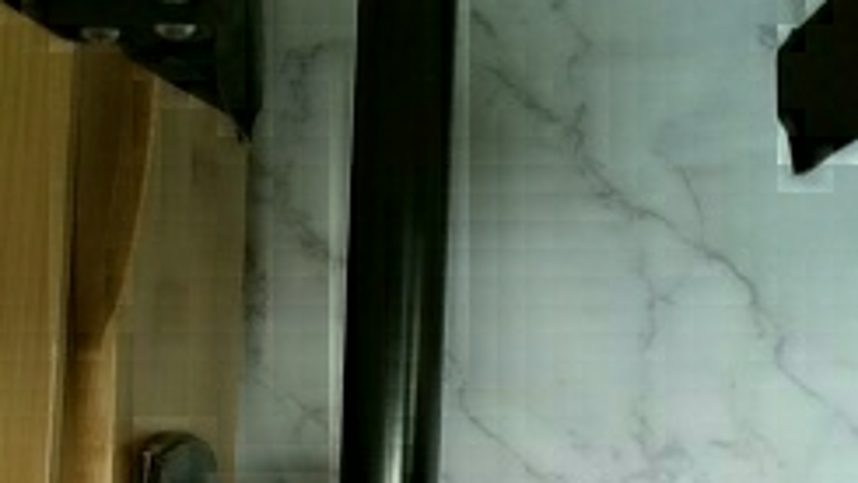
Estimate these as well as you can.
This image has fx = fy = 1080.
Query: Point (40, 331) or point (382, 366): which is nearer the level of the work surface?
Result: point (382, 366)
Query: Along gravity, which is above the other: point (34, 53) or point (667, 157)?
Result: point (34, 53)
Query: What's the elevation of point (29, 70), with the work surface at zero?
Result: about 5.2 inches
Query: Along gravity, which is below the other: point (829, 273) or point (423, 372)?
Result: point (829, 273)
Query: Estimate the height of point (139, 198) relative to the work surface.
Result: about 4.3 inches
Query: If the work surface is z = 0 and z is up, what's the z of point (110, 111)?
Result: about 4.5 inches
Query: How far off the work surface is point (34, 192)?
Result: about 5.2 inches
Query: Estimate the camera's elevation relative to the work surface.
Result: about 12.4 inches
